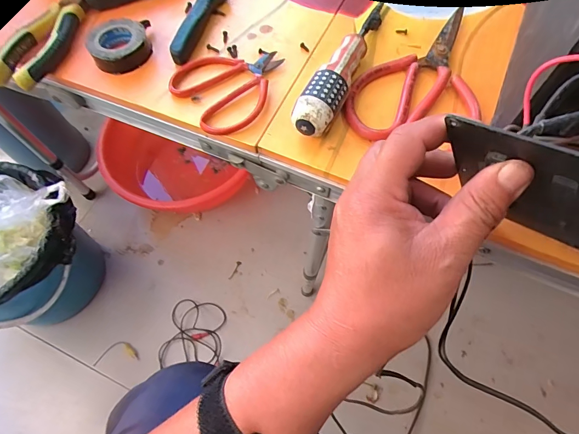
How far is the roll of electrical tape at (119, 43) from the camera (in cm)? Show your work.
Edges: (85, 46), (152, 46)
Actual span ≈ 6.3 cm
Span in the image = 152 - 85 = 67 px
Focal length ≈ 360 px
Distance = focal length × actual span / span in the image = 360 × 6.3 / 67 = 33.9 cm
